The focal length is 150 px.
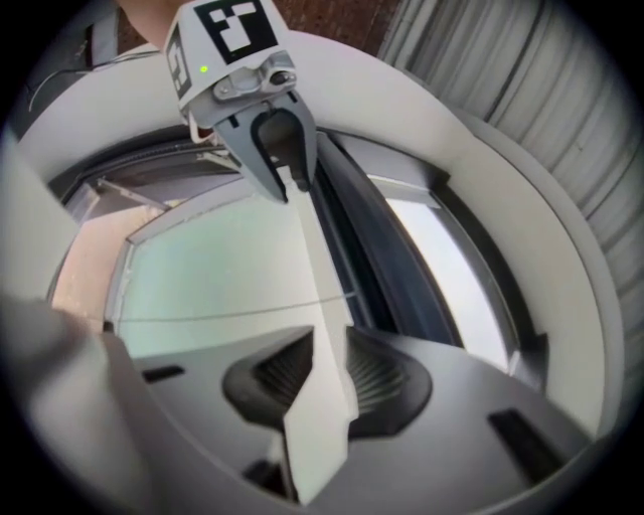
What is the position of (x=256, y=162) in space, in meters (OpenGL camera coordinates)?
(-0.062, 0.082, -0.117)

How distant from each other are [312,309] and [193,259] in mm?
327

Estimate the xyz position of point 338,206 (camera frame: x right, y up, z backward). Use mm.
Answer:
(20, 68, -213)

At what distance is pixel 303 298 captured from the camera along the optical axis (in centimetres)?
25.8

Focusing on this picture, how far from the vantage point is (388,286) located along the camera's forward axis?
147 millimetres

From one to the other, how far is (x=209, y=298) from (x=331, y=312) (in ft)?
0.821

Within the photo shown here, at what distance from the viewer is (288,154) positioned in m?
0.158

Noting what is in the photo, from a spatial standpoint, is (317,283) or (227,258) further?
(227,258)

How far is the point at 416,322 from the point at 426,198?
2.812 ft

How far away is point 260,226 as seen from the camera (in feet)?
1.119

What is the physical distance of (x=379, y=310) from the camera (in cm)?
14.1

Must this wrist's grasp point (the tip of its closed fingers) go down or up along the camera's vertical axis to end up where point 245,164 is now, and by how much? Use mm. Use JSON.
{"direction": "up", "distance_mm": 132}

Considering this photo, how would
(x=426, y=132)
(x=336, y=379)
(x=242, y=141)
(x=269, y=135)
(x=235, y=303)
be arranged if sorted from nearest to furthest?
(x=242, y=141), (x=269, y=135), (x=336, y=379), (x=235, y=303), (x=426, y=132)

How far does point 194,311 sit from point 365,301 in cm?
33.9

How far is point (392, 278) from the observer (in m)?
0.150

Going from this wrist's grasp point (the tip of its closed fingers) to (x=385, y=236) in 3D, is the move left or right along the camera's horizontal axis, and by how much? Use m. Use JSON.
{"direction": "right", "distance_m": 0.080}

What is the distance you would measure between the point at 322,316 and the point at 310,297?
39mm

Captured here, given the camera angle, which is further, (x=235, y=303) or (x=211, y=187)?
(x=211, y=187)

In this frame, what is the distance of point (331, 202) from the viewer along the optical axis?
21.8cm

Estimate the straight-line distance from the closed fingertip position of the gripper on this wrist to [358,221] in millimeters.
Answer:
136

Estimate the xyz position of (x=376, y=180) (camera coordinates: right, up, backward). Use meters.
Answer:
(0.214, 0.303, -0.570)

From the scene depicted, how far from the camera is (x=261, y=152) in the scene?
116mm

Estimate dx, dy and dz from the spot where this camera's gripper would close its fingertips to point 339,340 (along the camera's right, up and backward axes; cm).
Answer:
(3.0, -8.5, -11.4)

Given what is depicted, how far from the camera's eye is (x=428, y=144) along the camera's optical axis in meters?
0.472

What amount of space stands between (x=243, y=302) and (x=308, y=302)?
12.6cm

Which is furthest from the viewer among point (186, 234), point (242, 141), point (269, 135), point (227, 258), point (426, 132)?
point (426, 132)

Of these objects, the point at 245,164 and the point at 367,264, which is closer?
the point at 245,164
